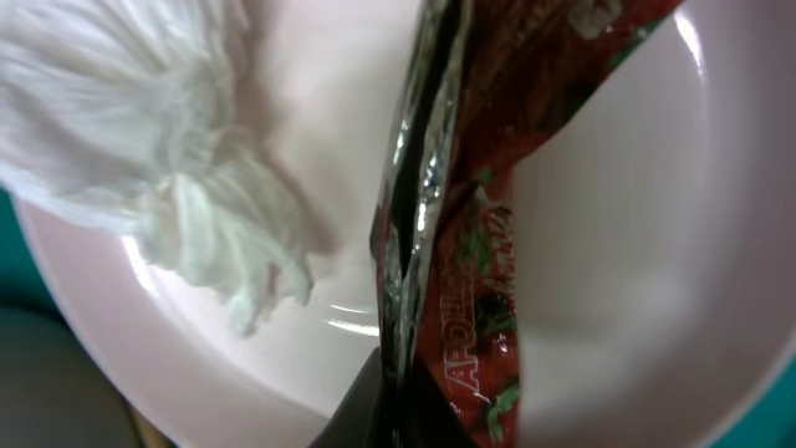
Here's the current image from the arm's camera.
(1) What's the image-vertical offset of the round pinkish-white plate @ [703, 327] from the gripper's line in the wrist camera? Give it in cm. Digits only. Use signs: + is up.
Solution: +0.9
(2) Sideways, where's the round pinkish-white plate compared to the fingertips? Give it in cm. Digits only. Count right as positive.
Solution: +7.3
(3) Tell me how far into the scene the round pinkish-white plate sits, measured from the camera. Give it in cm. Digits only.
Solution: 9.4
